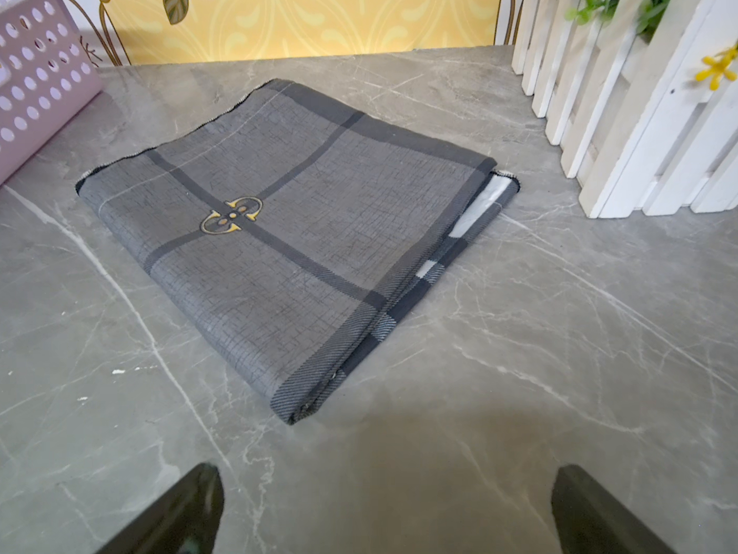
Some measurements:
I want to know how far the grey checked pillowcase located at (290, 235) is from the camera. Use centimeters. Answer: 23.3 cm
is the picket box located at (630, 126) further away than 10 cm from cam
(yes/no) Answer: yes
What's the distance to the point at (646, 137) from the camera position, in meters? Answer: 0.183 m
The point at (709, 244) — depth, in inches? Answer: 8.4 in
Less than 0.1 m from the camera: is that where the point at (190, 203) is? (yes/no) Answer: no
